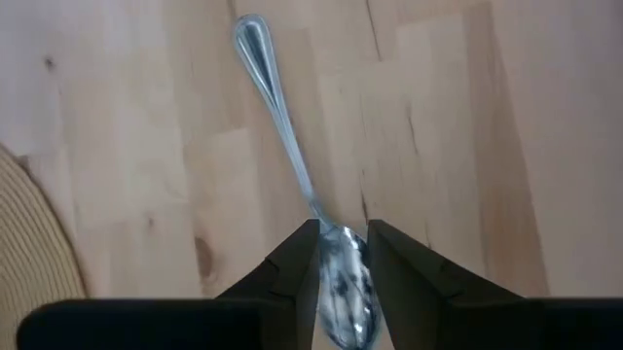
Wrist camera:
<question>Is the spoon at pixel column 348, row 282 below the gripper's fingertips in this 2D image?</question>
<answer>Yes</answer>
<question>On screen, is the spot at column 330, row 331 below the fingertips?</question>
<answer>Yes</answer>
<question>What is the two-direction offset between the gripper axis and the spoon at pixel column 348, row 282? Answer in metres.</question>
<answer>Right: 0.005 m, then down: 0.040 m</answer>
